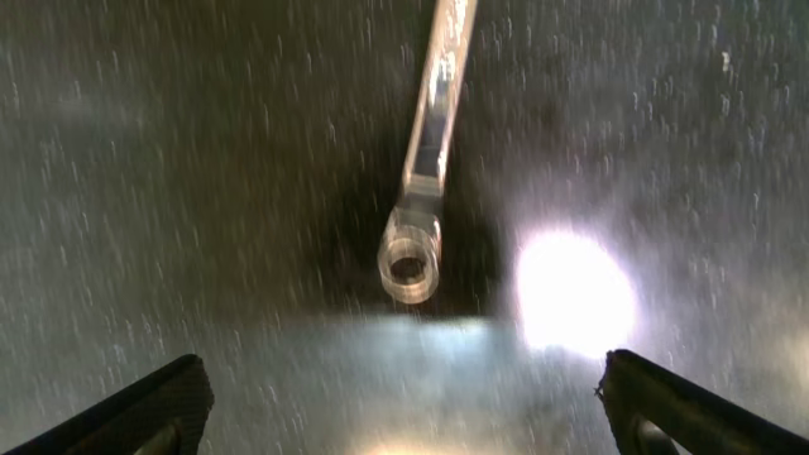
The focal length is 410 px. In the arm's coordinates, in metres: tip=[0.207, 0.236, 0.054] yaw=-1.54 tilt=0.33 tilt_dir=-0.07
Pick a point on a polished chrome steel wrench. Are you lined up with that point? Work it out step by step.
Polished chrome steel wrench: at (408, 258)
Going straight down, the gripper lands at: (401, 299)
Gap right in the picture ≈ 0.002 m
Gap up in the picture ≈ 0.016 m
Picture right, in the arm's axes = (cos(yaw), sin(yaw)) = (cos(-1.54), sin(-1.54)) = (0.031, -1.000)
Picture up, in the arm's axes = (-sin(yaw), cos(yaw)) = (1.000, 0.031)
Move = gap right × picture right + gap up × picture up = 0.002 × (0.031, -1.000) + 0.016 × (1.000, 0.031) = (0.016, -0.002) m
Goal = tip + move = (0.207, 0.236) + (0.016, -0.002) = (0.223, 0.234) m
Length of the move = √(0.016² + (-0.002)²) = 0.016 m
Lined up (within 0.02 m)? 0.016 < 0.02, so yes
